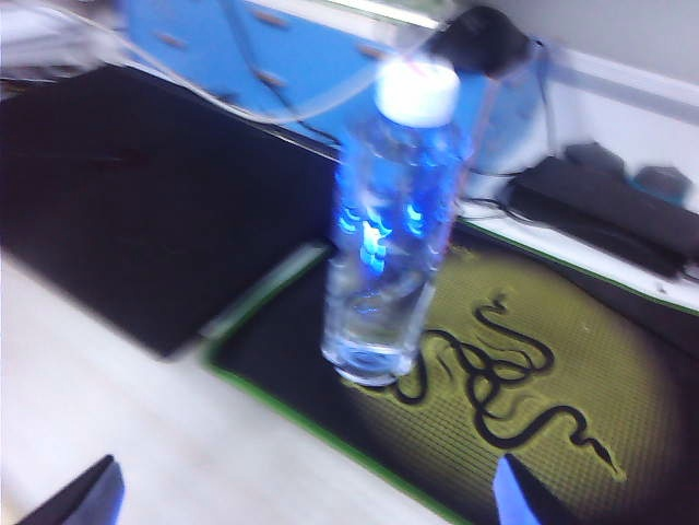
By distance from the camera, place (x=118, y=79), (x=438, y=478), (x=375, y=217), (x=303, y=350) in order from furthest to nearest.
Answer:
(x=118, y=79)
(x=303, y=350)
(x=438, y=478)
(x=375, y=217)

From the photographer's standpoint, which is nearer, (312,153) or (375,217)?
(375,217)

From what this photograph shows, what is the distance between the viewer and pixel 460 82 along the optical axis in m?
0.41

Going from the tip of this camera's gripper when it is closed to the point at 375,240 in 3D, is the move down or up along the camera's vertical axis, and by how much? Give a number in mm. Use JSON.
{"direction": "up", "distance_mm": 47}

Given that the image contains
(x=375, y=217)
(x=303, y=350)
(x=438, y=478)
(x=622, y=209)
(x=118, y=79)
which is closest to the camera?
(x=375, y=217)

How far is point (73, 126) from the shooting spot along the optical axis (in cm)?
44.9

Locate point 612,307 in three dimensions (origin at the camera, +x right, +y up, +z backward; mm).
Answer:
(189, -35, -368)

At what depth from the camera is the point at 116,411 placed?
265 millimetres

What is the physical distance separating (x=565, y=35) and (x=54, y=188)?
53.3cm

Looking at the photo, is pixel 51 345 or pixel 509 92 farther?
pixel 509 92

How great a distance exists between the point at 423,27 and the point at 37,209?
0.34 metres

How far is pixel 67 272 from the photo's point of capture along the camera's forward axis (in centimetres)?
31.1

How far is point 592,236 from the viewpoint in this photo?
427mm

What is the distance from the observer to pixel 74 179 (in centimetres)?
38.6

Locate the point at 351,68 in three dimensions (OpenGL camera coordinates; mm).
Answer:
(-4, 178, -461)

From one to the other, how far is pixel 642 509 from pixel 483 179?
0.30m

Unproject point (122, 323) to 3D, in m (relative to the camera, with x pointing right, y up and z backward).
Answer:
(-0.134, -0.036, -0.288)

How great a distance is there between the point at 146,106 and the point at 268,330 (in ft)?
1.00

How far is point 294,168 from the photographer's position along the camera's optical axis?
0.43m

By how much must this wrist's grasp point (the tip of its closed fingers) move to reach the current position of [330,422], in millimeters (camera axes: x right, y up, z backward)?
(-5, -53, -181)

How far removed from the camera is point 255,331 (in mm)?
315

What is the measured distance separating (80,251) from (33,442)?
127mm

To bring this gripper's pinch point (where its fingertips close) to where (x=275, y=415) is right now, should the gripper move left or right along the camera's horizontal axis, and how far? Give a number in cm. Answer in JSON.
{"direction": "left", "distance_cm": 3.6}

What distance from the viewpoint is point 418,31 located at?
440 mm

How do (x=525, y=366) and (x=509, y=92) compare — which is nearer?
(x=525, y=366)

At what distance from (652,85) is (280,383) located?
49.1 centimetres

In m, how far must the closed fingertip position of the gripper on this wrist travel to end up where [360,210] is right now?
0.14
